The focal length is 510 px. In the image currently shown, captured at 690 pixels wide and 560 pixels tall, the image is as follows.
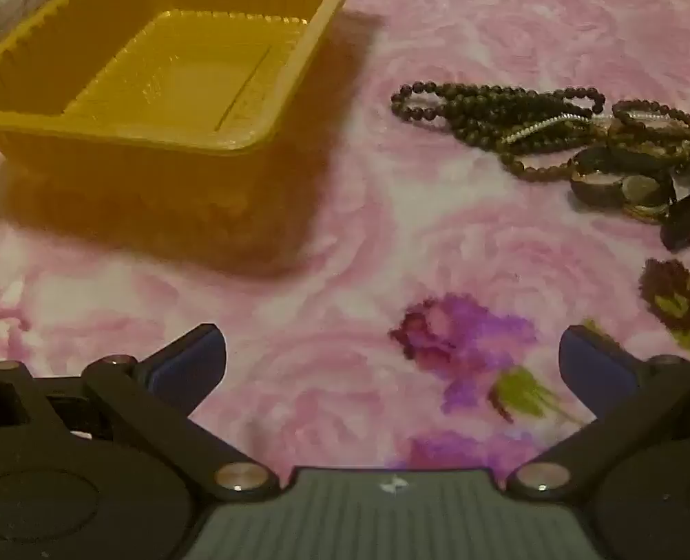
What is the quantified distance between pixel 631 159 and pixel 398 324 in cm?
16.3

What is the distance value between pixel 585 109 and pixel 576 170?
0.06 meters

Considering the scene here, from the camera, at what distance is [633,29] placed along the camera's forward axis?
0.38 m

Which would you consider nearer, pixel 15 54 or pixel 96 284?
pixel 96 284

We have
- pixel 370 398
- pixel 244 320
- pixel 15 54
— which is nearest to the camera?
pixel 370 398

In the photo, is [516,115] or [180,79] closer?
[516,115]

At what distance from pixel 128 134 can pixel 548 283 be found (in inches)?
7.62

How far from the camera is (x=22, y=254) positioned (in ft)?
0.75

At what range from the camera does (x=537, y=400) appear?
190 mm

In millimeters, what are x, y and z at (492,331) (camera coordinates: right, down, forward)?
(61, 23, 209)

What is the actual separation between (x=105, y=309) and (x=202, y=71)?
188mm

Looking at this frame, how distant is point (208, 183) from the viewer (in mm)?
217

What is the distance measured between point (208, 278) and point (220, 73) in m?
0.17

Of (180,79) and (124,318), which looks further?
(180,79)

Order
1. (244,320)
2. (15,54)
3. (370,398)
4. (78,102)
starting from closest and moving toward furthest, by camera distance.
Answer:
1. (370,398)
2. (244,320)
3. (15,54)
4. (78,102)

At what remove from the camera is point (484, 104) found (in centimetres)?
27.9

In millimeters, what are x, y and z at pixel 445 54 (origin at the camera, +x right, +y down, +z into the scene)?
(72, -164, 342)

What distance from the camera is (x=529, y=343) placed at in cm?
20.6

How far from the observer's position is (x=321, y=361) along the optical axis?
0.664ft

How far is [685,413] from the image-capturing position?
6.9 cm

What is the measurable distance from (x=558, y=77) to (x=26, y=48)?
1.203 ft

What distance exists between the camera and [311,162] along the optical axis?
0.891 ft

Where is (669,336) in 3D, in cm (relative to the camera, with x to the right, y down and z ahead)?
(14.8, 3.1, 20.3)
